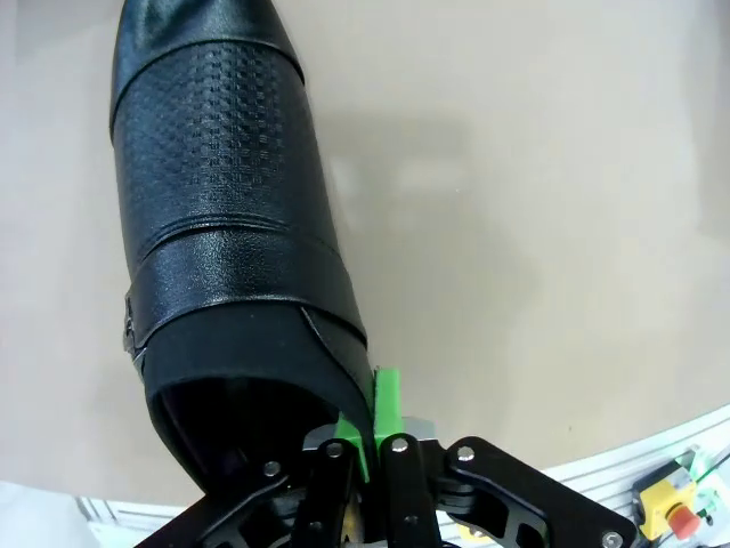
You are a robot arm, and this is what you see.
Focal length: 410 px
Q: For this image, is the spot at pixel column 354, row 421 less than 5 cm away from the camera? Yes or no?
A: no
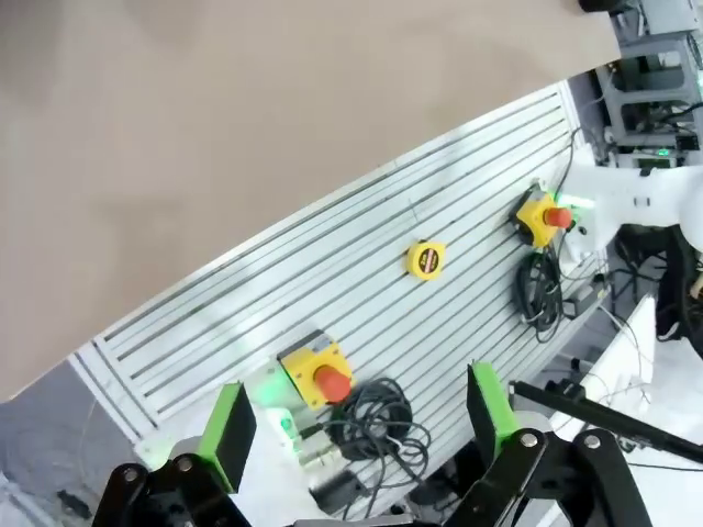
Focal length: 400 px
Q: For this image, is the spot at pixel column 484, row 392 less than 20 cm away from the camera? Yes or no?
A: yes
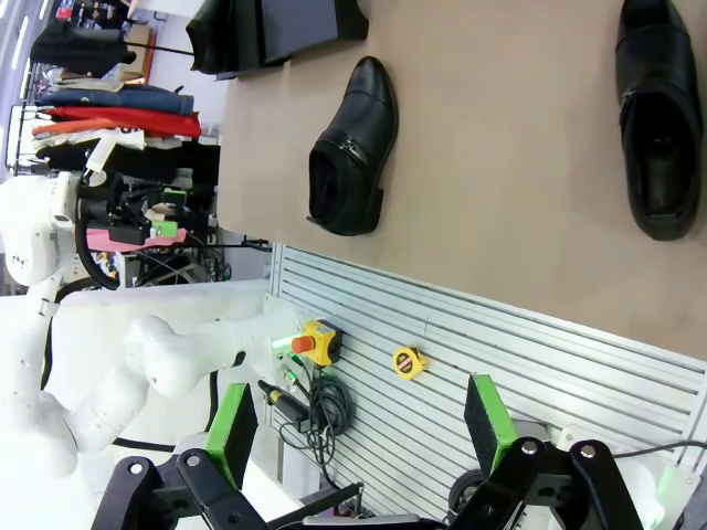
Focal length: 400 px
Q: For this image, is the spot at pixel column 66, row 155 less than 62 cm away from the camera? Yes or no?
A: no
